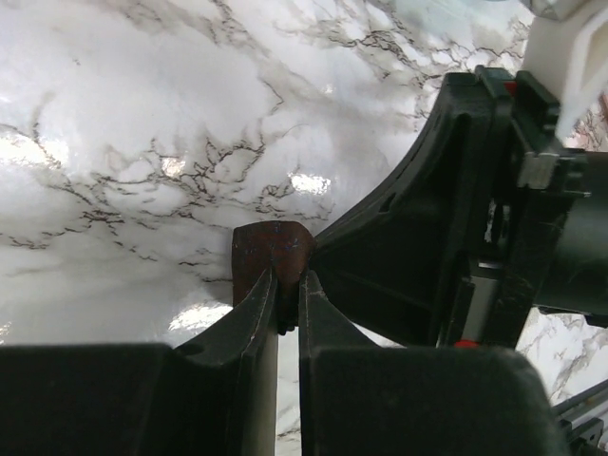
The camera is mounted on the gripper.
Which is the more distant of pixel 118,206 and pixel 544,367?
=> pixel 544,367
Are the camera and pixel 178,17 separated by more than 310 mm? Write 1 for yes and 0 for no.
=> 0
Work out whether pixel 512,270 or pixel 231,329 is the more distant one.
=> pixel 512,270
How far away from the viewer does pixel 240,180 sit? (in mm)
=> 184
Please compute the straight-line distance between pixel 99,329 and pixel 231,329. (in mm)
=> 95
